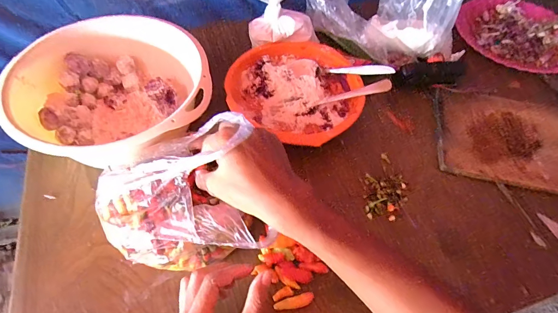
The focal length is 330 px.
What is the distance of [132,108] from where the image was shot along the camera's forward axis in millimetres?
511

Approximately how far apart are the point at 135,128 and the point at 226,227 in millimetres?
261

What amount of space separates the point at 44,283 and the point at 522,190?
60.0 cm

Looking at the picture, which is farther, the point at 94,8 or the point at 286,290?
the point at 94,8

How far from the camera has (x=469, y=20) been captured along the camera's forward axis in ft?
2.105

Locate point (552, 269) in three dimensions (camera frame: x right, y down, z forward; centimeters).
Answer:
(33.3, 13.8, 40.4)

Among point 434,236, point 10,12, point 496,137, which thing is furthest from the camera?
point 10,12

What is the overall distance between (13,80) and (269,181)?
0.367 metres

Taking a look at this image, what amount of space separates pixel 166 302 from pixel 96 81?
346mm

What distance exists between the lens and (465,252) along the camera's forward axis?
1.352 ft

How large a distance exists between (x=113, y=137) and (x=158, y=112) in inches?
2.87

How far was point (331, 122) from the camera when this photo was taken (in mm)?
496

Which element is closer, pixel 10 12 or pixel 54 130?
pixel 54 130

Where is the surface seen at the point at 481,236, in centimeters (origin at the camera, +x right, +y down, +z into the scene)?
(25.9, 10.3, 42.4)

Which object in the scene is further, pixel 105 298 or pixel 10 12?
pixel 10 12

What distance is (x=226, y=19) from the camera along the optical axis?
78.3 centimetres

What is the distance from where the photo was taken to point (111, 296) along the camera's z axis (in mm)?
363

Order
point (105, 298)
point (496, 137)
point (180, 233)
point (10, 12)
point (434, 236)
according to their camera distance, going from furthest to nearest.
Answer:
1. point (10, 12)
2. point (496, 137)
3. point (434, 236)
4. point (105, 298)
5. point (180, 233)

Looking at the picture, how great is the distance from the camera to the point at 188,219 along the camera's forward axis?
0.318 metres

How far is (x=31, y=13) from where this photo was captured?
2.129 ft

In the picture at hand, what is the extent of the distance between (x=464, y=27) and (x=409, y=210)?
1.365 ft

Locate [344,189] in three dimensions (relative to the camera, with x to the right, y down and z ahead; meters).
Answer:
(0.089, 0.045, 0.448)

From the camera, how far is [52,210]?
420 mm
